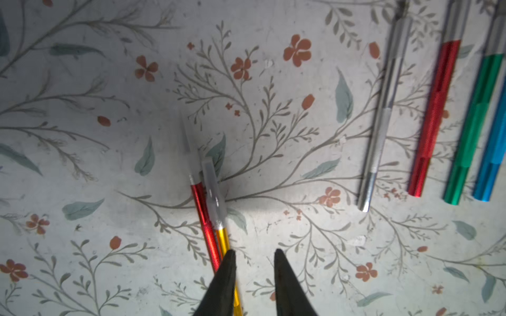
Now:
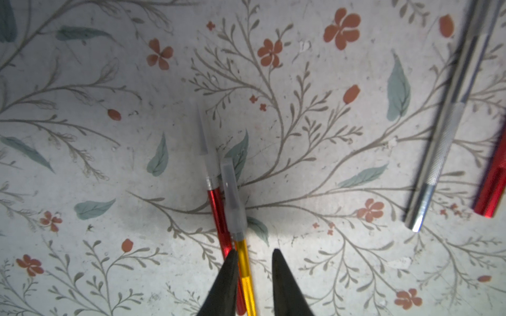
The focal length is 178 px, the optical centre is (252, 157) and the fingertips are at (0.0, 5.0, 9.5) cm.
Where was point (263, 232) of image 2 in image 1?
[241, 221]
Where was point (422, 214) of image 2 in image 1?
[369, 197]
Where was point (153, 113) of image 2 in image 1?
[140, 119]
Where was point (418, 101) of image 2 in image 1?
[359, 107]
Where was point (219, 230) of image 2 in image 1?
[202, 222]
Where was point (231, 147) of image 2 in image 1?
[211, 147]
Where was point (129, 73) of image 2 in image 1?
[118, 84]
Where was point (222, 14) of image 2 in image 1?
[200, 36]
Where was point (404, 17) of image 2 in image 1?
[344, 43]
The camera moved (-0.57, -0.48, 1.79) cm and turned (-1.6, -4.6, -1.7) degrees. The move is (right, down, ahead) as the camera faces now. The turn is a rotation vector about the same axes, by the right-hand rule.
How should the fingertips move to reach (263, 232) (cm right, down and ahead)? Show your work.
Match in image 1: (241, 221)
Lens distortion: small
Without the rotation = (241, 221) rotated by (1.6, 4.6, 1.7) degrees = (254, 215)
Parallax in y = 215 - 232 = -17 px
Pixels from centre = 215 - 157 = 58 px
Depth = (focal length * move down - pixels from centre * move ahead) / parallax = (178 * (-0.48) - 58 * 1.79) / (-17) = (-85.44 - 103.82) / (-17) = -189.26 / (-17) = 11.1 cm
Right of the camera ≈ 0.7 cm
Down from the camera ≈ 4.4 cm
From the fingertips = (right, down, depth) - fingertips = (0.7, 4.4, 11.1) - (0.0, 5.0, 9.5) = (0.7, -0.6, 1.6) cm
Between the fingers? no
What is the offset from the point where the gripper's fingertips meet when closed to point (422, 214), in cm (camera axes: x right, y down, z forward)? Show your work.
Match in image 1: (369, 197)
Lens distortion: small
Without the rotation = (369, 197) rotated by (1.6, 4.6, 1.7) degrees = (389, 198)
Parallax in x = 389 - 422 = -33 px
Pixels from centre = 389 - 252 = 137 px
Depth = (focal length * move right - pixels from centre * move ahead) / parallax = (178 * (-0.57) - 137 * 1.79) / (-33) = (-101.46 - 245.23) / (-33) = -346.69 / (-33) = 10.5 cm
Right of the camera ≈ 10.1 cm
Down from the camera ≈ 3.1 cm
From the fingertips = (right, down, depth) - fingertips = (10.1, 3.1, 10.5) - (0.0, 5.0, 9.5) = (10.1, -1.9, 1.0) cm
Between the fingers? no
